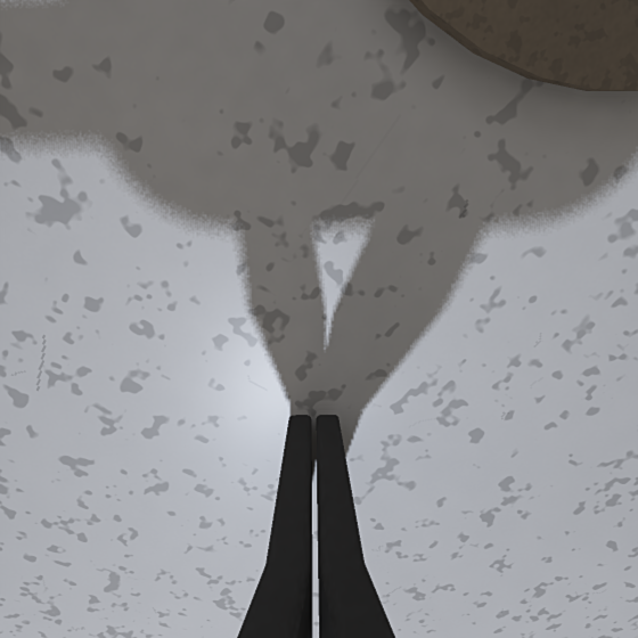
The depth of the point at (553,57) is 0.057 meters.
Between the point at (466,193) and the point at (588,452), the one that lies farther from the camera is the point at (588,452).
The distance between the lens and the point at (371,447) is 0.093 meters.
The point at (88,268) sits 0.073 meters from the camera.
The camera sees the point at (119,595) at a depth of 0.115 meters.
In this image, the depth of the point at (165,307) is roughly 0.077 meters.
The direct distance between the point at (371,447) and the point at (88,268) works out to 0.065 meters.
